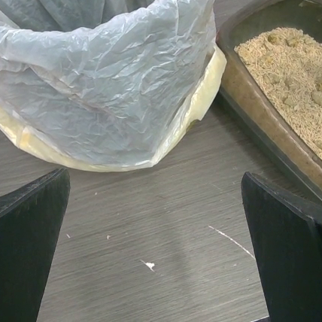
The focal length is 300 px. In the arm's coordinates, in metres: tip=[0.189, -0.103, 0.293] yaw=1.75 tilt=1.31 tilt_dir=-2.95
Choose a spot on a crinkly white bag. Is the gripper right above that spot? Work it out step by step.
Crinkly white bag: pixel (91, 90)
Where the gripper would land: (160, 241)
Error right in the image: about -0.050 m
Error up in the image: about 0.081 m
Image right, in the arm's axes = (cos(yaw), sin(yaw)) = (cos(1.75), sin(1.75)) = (-0.178, 0.984)
Image up, in the arm's axes = (-sin(yaw), cos(yaw)) = (-0.984, -0.178)
Move = error right * image right + error up * image up = -0.050 * (-0.178, 0.984) + 0.081 * (-0.984, -0.178) = (-0.071, -0.064) m
Target = tip + move = (0.189, -0.103) + (-0.071, -0.064) = (0.118, -0.167) m
Distance to move = sqrt((-0.071)^2 + (-0.064)^2) = 0.096 m
Lined up (within 0.02 m)? 0.096 >= 0.02, so no
